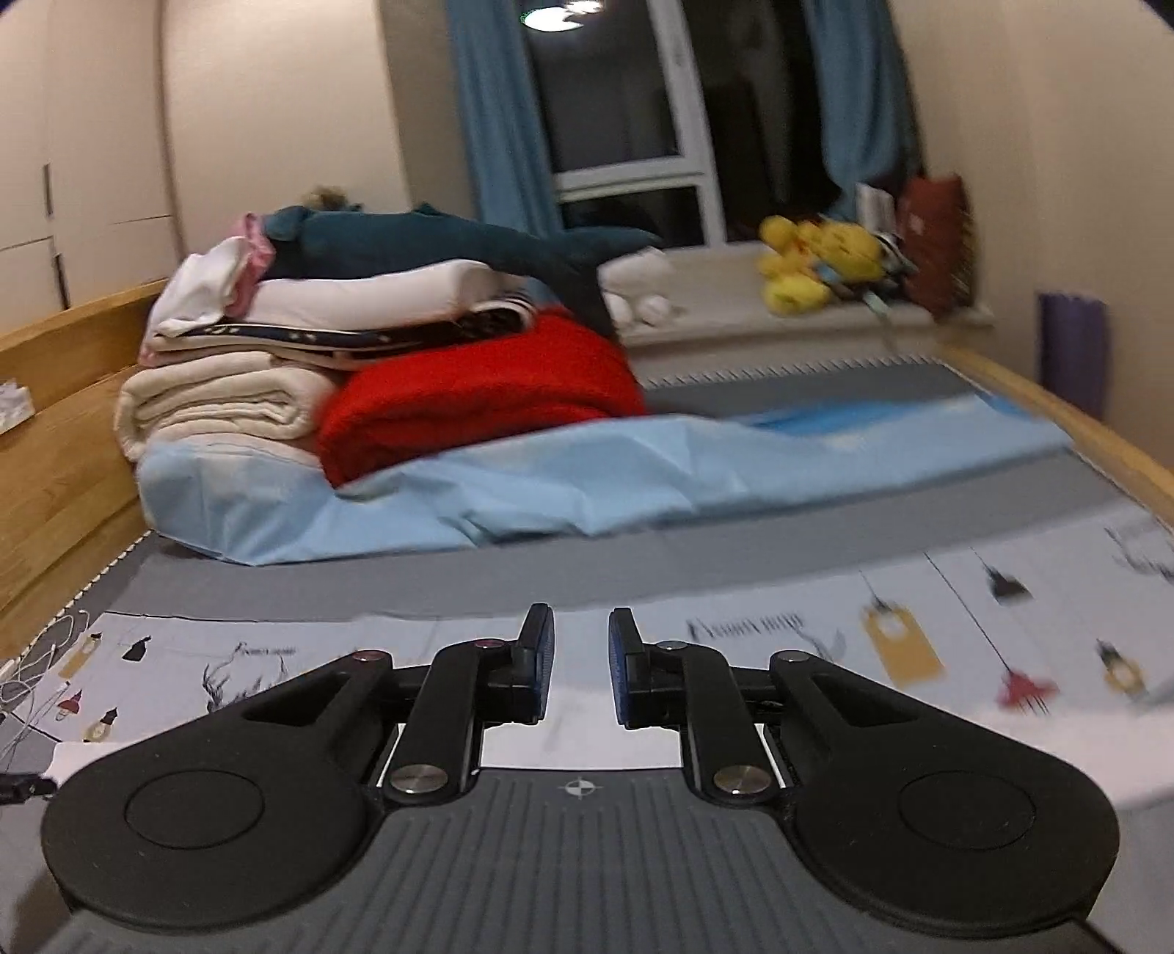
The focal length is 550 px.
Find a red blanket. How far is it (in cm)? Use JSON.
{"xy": [430, 402], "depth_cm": 82.7}
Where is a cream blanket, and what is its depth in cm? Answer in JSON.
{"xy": [250, 392], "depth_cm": 92.1}
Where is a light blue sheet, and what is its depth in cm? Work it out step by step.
Pixel: (242, 505)
Edge pixels: (601, 422), (607, 533)
Span in pixels = sqrt((607 - 601)^2 + (533 - 422)^2) = 111 px
Actual span: about 16.4 cm
Depth = focal length * actual span / span in pixels = 550 * 16.4 / 111 = 81.3 cm
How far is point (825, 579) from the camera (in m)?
0.589
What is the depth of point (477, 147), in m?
1.624
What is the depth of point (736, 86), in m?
1.659
